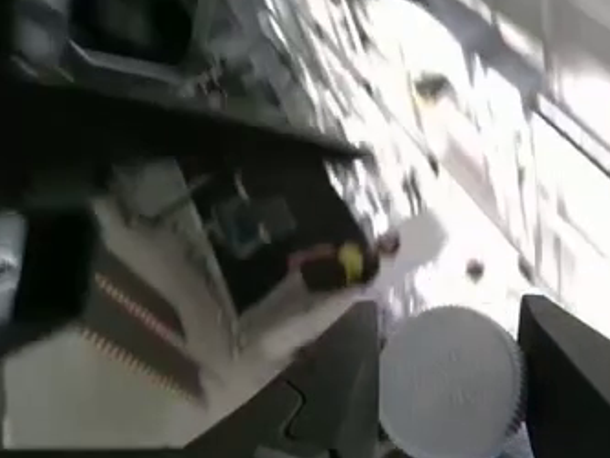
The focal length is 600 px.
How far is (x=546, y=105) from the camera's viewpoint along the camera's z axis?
11.655 ft

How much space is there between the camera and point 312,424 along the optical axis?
6.5cm

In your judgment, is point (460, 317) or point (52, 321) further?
point (52, 321)

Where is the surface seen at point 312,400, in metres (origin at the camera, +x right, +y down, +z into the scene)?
(0.001, 0.020, 0.070)

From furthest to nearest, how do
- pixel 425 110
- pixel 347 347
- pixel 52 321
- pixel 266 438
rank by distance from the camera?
pixel 425 110 → pixel 52 321 → pixel 347 347 → pixel 266 438

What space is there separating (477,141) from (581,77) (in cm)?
96.6

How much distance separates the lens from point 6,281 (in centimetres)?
15.0

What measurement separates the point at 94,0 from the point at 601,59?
10.800 ft

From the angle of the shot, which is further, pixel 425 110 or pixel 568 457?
pixel 425 110

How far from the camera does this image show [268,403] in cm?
6.9

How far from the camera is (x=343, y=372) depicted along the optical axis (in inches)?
3.09

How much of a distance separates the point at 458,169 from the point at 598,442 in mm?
4209

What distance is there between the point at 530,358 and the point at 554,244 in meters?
4.256

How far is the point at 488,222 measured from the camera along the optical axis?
13.748 feet

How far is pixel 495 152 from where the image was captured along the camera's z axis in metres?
3.973

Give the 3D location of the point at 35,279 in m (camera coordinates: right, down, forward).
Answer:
(-0.066, 0.012, 0.157)

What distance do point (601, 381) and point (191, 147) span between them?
0.082 m

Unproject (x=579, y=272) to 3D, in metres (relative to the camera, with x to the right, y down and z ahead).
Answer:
(1.904, 0.300, 3.921)

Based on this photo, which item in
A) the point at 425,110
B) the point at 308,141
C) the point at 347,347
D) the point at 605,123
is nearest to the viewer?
the point at 347,347

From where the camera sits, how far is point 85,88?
11.6cm

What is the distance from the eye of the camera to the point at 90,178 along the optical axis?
0.127 m

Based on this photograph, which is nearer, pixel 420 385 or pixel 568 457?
pixel 568 457

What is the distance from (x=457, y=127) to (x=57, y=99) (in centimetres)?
412.7
